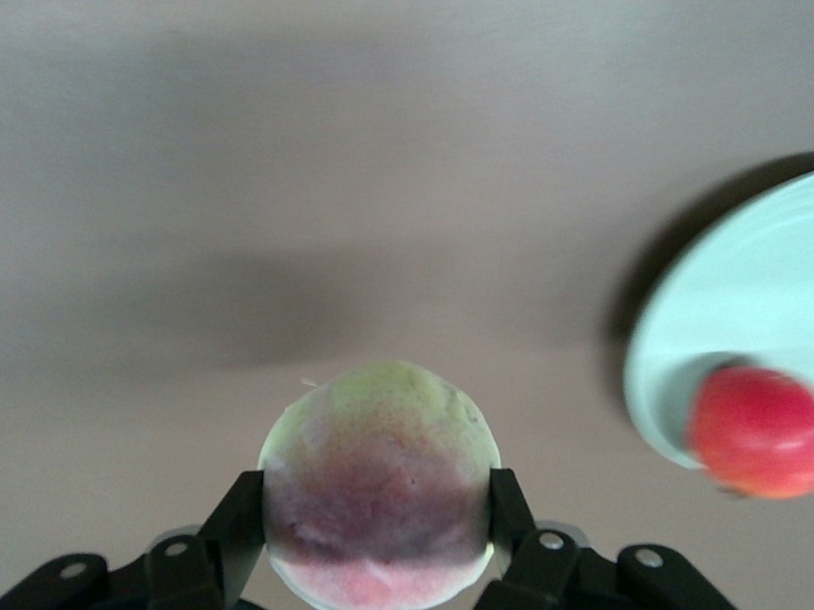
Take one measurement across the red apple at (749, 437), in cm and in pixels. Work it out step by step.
Real size ≈ 7.5 cm
Endpoints: (749, 367), (749, 493)
Size in pixels = 493 - 367 = 126 px
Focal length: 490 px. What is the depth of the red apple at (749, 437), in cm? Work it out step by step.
Distance from the camera = focal length · real size / size in pixels = 490 · 7.5 / 126 = 29.2 cm
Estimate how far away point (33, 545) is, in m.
0.409
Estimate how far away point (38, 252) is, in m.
0.286
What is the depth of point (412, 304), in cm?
30.3
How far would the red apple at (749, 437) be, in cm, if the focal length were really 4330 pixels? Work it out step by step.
Distance from the camera = focal length · real size / size in pixels = 4330 · 7.5 / 126 = 257.7 cm
